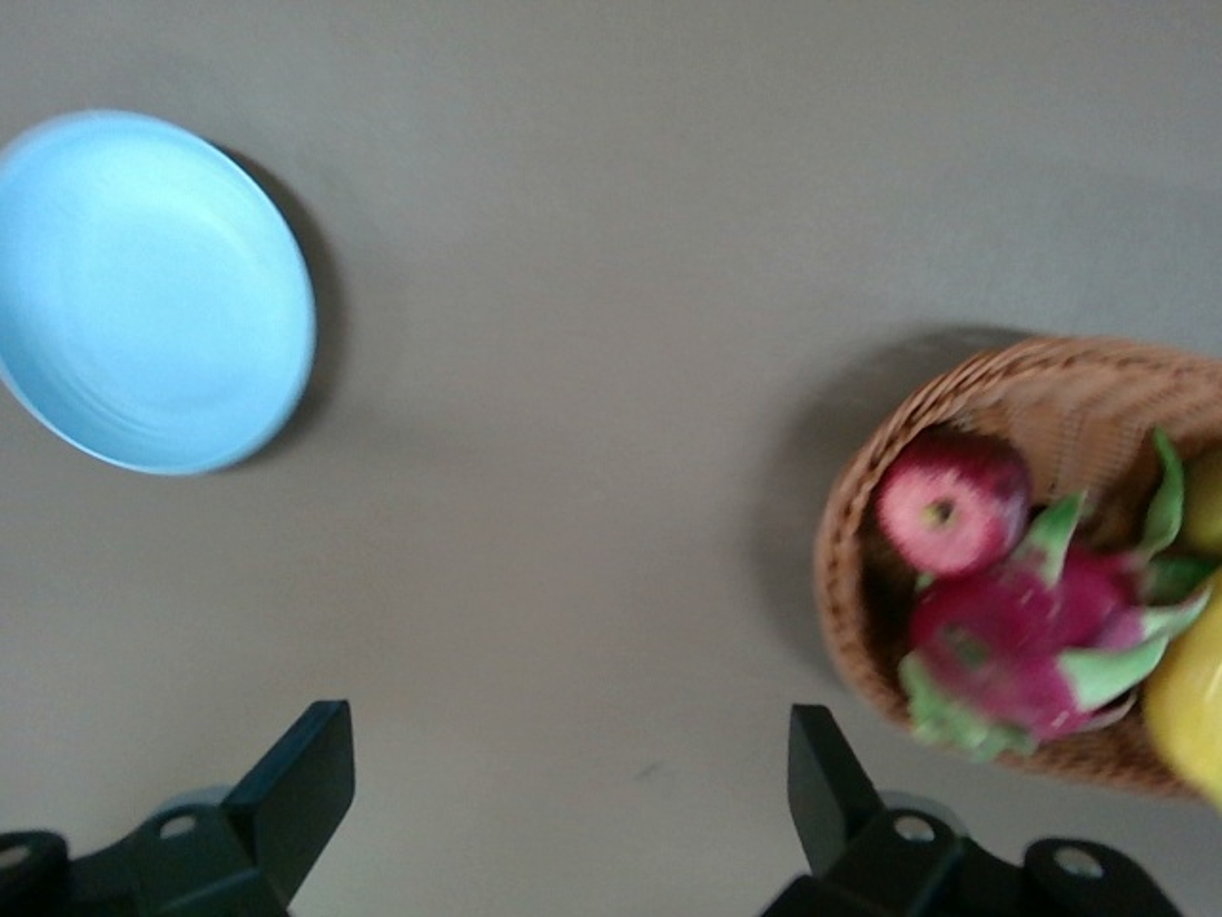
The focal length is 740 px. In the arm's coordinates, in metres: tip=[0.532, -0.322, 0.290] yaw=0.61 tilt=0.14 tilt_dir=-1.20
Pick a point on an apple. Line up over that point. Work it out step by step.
Apple: pixel (951, 507)
Where the gripper would land: (615, 462)
Offset right in the image: about 0.167 m
Offset up in the image: about -0.004 m
Image right, in the arm's axes = (cos(yaw), sin(yaw)) = (cos(0.61), sin(0.61)) = (0.820, 0.573)
Image up, in the arm's axes = (-sin(yaw), cos(yaw)) = (-0.573, 0.820)
Move = offset right * image right + offset up * image up = 0.167 * (0.820, 0.573) + (-0.004) * (-0.573, 0.820) = (0.139, 0.092) m
Goal = tip + move = (0.532, -0.322) + (0.139, 0.092) = (0.671, -0.230) m
Distance to move = sqrt(0.139^2 + 0.092^2) = 0.167 m
Already lined up (within 0.02 m)? 0.167 >= 0.02, so no
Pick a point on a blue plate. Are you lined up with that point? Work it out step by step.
Blue plate: pixel (159, 300)
Where the gripper would land: (615, 462)
Offset right in the image: about -0.269 m
Offset up in the image: about 0.102 m
Image right, in the arm's axes = (cos(yaw), sin(yaw)) = (cos(0.61), sin(0.61)) = (0.820, 0.573)
Image up, in the arm's axes = (-sin(yaw), cos(yaw)) = (-0.573, 0.820)
Move = offset right * image right + offset up * image up = -0.269 * (0.820, 0.573) + 0.102 * (-0.573, 0.820) = (-0.279, -0.070) m
Goal = tip + move = (0.532, -0.322) + (-0.279, -0.070) = (0.253, -0.392) m
Distance to move = sqrt((-0.279)^2 + (-0.070)^2) = 0.288 m
Lined up (within 0.02 m)? 0.288 >= 0.02, so no
